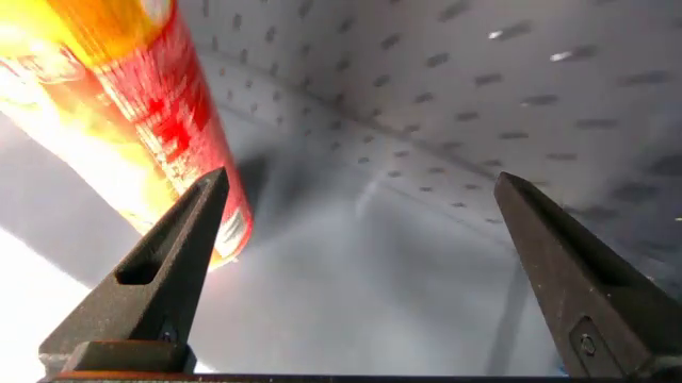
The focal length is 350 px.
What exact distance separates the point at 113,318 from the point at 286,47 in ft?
0.66

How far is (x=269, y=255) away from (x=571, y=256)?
0.21 meters

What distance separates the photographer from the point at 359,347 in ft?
0.76

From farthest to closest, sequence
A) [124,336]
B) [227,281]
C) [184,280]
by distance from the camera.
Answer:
[227,281], [184,280], [124,336]

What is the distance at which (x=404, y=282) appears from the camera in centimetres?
25.3

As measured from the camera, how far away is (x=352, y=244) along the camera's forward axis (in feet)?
0.86

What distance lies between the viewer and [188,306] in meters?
0.09

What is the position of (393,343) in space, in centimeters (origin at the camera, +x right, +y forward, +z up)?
(3.6, 23.3, -10.2)

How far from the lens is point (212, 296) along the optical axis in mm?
244

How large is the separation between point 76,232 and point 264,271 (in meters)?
0.15

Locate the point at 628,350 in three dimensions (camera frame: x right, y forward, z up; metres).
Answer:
(0.056, 0.067, -0.031)

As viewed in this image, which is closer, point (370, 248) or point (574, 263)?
point (574, 263)

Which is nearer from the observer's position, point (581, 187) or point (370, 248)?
point (581, 187)

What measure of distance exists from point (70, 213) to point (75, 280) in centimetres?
5.9

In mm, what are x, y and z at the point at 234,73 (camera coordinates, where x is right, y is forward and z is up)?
(-83, 278, 94)

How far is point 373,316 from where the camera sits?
240 millimetres

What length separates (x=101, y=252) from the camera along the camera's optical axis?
0.862 feet

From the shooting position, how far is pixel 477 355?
0.23 meters

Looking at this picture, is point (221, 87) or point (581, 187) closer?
point (581, 187)

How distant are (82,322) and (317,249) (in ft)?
0.65

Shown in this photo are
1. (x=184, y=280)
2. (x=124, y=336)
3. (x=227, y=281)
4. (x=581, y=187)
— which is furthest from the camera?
(x=227, y=281)

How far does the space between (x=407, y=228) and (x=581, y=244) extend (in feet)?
0.60

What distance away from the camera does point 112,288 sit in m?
0.07
